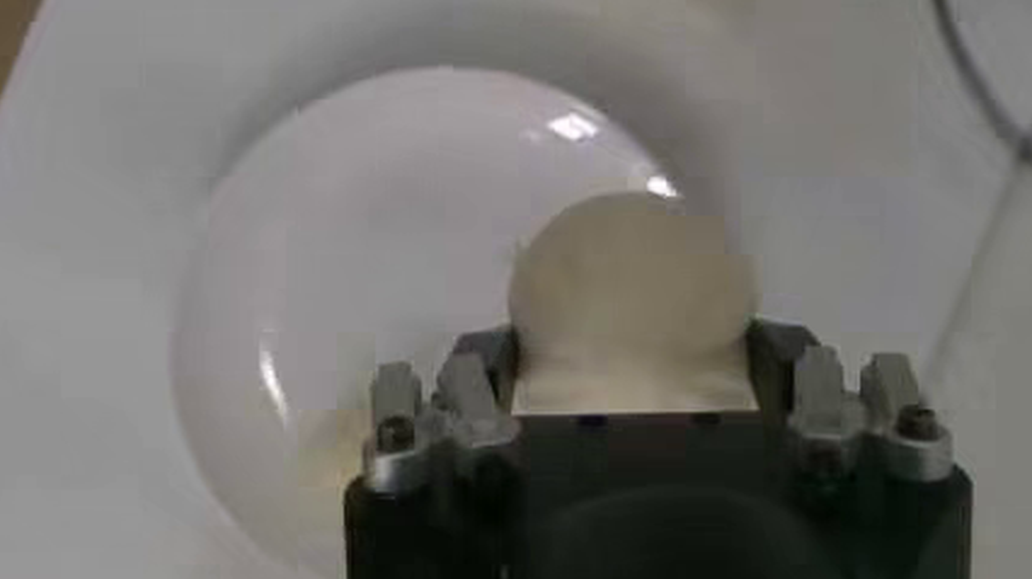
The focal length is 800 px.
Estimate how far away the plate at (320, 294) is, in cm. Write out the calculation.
Real span ~ 28.4 cm
Opposite edges: (201, 468), (537, 86)
Span in the image = sqrt((537 - 201)**2 + (468 - 86)**2) = 509 px
Depth = focal length * real span / span in the image = 800 * 28.4 / 509 = 44.6 cm
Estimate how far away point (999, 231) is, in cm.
55.5
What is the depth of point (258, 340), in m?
0.459
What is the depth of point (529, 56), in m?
0.485
